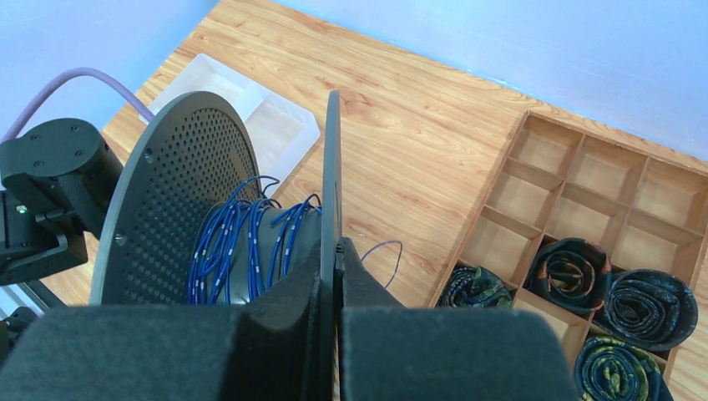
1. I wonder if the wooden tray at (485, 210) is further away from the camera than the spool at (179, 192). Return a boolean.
True
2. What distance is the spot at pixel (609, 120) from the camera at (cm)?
The depth is 56.1 cm.
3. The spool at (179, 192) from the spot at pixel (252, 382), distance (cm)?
Looks like 11.8 cm.
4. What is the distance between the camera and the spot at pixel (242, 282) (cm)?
Somewhere near 15.2 cm.
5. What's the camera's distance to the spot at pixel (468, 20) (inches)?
21.9 in, roughly.
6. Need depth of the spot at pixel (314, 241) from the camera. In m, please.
It's about 0.157 m away.
